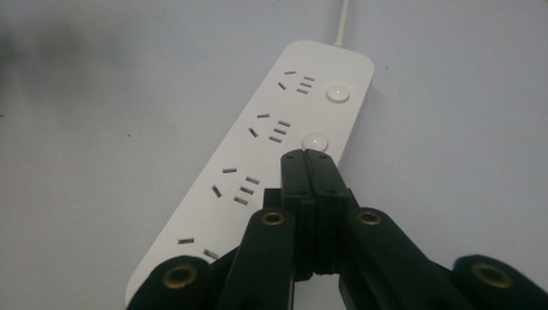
(1) Locate a round button and estimate the distance from the camera (centimetres). Return JSON.
Solution: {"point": [336, 94], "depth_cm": 18}
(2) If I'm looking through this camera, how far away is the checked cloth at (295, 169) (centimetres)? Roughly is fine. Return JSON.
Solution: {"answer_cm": null}
